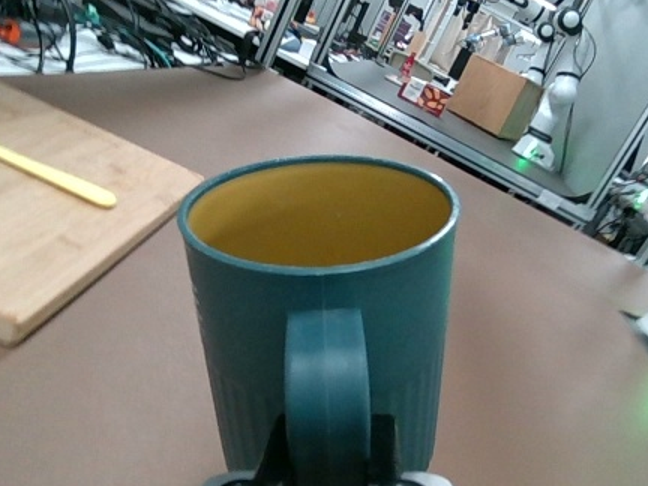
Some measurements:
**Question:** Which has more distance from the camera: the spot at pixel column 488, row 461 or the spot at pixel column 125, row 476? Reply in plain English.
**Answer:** The spot at pixel column 488, row 461.

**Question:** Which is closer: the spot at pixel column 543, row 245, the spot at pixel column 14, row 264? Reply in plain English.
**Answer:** The spot at pixel column 14, row 264 is the nearer one.

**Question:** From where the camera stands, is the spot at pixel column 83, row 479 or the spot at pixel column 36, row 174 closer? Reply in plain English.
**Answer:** Should be the spot at pixel column 83, row 479.

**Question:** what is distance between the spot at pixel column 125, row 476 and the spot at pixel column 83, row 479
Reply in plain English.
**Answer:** It comes to 1.9 centimeters.

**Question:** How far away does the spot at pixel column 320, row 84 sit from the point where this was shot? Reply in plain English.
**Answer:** Approximately 204.2 centimeters.

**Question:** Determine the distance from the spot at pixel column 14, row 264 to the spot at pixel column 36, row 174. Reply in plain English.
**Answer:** About 12.8 centimeters, straight-line.

